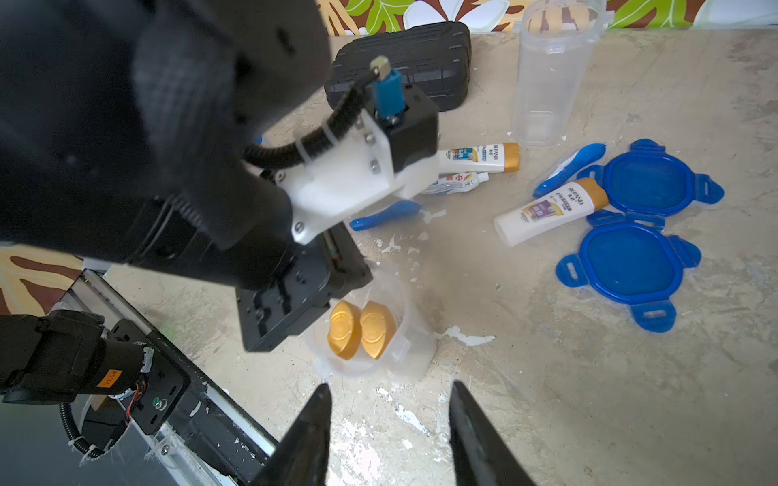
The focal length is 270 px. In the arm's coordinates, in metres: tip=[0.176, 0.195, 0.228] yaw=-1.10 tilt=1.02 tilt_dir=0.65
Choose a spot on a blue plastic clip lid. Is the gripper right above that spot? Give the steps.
Blue plastic clip lid: pixel (649, 183)
Where the gripper would land: (449, 409)
Gap right in the picture ≈ 0.249 m
Gap up in the picture ≈ 0.211 m
Picture right, in the arm's axes = (cos(yaw), sin(yaw)) = (cos(-1.10), sin(-1.10)) = (0.454, -0.891)
Picture up, in the arm's axes = (-sin(yaw), cos(yaw)) = (0.891, 0.454)
Move = gap right · picture right + gap up · picture up = 0.249 · (0.454, -0.891) + 0.211 · (0.891, 0.454) = (0.301, -0.126) m
Goal = tip + move = (0.176, 0.195) + (0.301, -0.126) = (0.477, 0.069) m
Length of the move = √(0.301² + (-0.126)²) = 0.326 m
Lined up (within 0.02 m)? 0.326 ≥ 0.02, so no
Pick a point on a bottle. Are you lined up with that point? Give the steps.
Bottle: pixel (579, 198)
Where the gripper would land: (449, 409)
Gap right in the picture ≈ 0.167 m
Gap up in the picture ≈ 0.194 m
Picture right, in the arm's axes = (cos(yaw), sin(yaw)) = (cos(-1.10), sin(-1.10)) = (0.454, -0.891)
Picture up, in the arm's axes = (-sin(yaw), cos(yaw)) = (0.891, 0.454)
Move = gap right · picture right + gap up · picture up = 0.167 · (0.454, -0.891) + 0.194 · (0.891, 0.454) = (0.249, -0.061) m
Goal = tip + move = (0.176, 0.195) + (0.249, -0.061) = (0.425, 0.134) m
Length of the move = √(0.249² + (-0.061)²) = 0.256 m
Lined up (within 0.02 m)? 0.256 ≥ 0.02, so no
